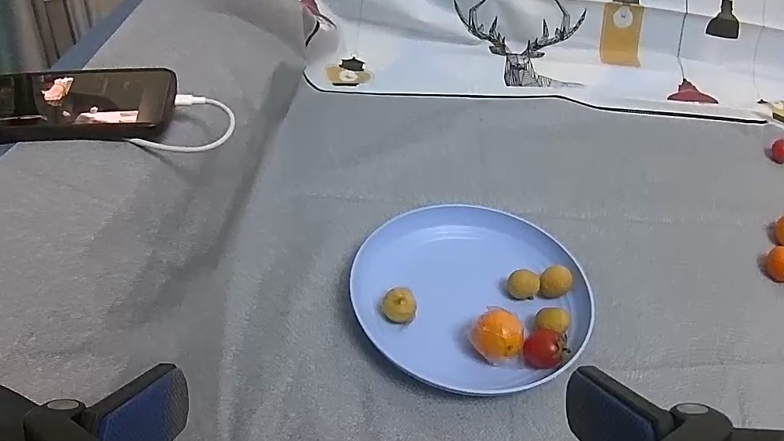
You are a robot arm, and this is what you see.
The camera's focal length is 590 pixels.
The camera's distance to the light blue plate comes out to 499 mm.
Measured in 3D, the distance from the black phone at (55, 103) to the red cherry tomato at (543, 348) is 393 mm.
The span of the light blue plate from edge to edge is 194 mm.
